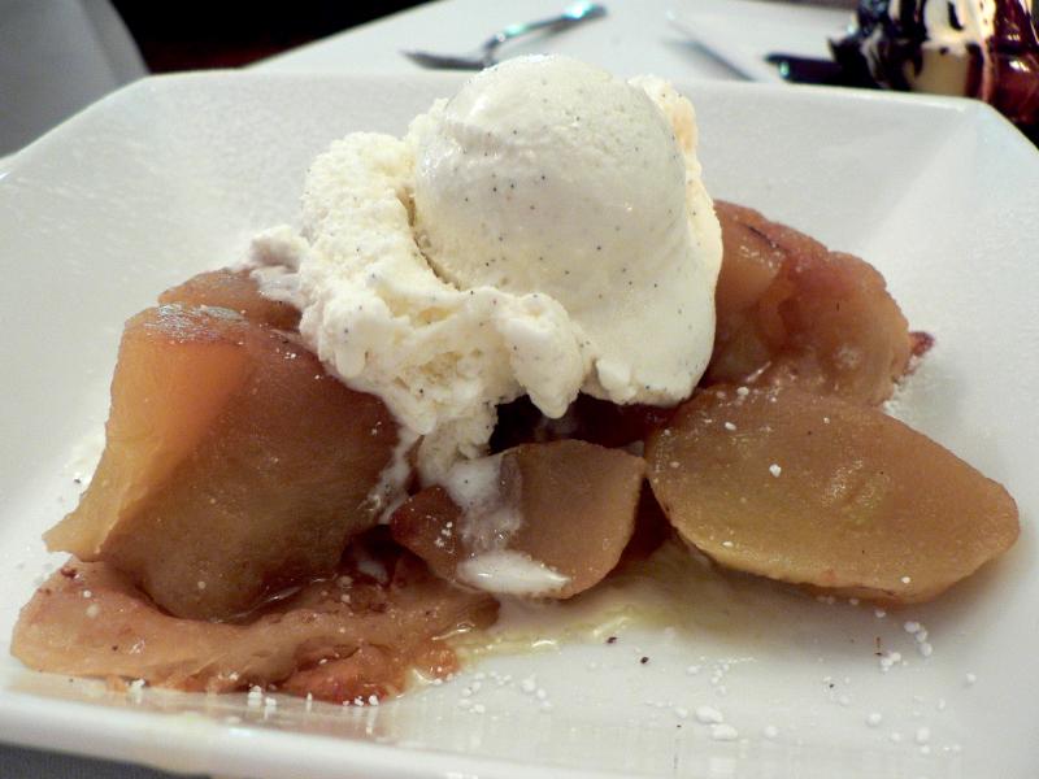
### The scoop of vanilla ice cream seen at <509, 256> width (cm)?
around 6.7 centimetres

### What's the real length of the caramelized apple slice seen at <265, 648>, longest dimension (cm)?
around 6.7 centimetres

